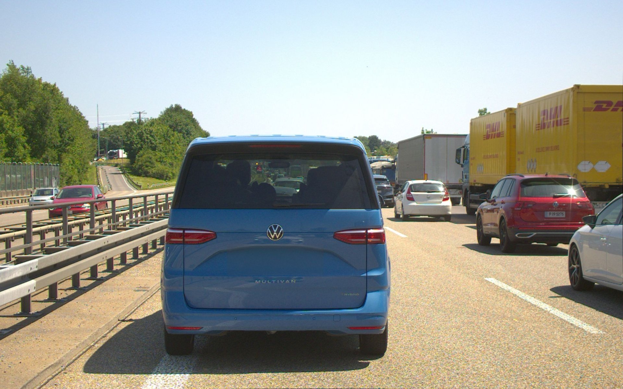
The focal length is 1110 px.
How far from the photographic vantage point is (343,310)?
28.7 feet

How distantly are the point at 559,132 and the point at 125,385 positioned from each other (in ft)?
83.6

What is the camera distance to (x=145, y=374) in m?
8.62

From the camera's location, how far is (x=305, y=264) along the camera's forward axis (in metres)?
8.82

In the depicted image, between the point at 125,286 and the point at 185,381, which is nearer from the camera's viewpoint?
the point at 185,381

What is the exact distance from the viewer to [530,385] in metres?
8.31

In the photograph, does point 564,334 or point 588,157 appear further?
point 588,157

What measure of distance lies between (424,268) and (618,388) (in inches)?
418

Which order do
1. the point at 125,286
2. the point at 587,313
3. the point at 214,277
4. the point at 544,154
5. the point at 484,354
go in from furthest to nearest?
the point at 544,154
the point at 125,286
the point at 587,313
the point at 484,354
the point at 214,277

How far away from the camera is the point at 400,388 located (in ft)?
26.9

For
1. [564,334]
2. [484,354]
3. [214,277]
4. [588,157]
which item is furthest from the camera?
[588,157]

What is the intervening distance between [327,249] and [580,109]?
22.6 metres

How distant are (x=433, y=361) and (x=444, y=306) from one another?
404cm

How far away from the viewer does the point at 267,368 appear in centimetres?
893

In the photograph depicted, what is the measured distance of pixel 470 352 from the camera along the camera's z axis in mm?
9789

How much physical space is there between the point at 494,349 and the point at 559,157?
23009 millimetres

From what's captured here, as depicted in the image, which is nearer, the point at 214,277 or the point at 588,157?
the point at 214,277

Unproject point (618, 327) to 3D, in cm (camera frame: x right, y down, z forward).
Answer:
(321, 142, 1155)

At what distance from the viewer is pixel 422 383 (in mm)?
8287

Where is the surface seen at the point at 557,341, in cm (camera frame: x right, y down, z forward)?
(234, 141, 1046)

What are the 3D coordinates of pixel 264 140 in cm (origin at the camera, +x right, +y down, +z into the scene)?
(-38, -42, 944)

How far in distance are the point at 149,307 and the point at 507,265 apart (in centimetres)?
848

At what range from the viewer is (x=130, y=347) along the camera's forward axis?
1007 cm
